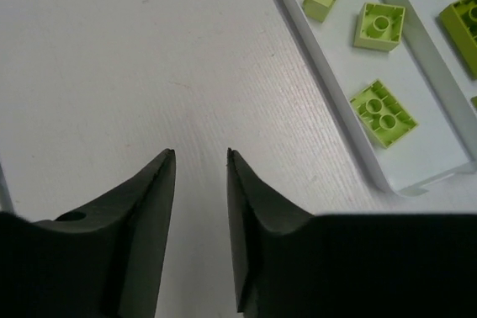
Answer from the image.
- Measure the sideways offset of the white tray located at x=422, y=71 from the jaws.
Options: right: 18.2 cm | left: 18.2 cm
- right: 18.2 cm
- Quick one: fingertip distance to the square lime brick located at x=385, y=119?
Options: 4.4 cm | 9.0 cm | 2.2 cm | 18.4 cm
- 18.4 cm
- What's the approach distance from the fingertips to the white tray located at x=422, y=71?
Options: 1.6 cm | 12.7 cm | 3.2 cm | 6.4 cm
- 12.7 cm
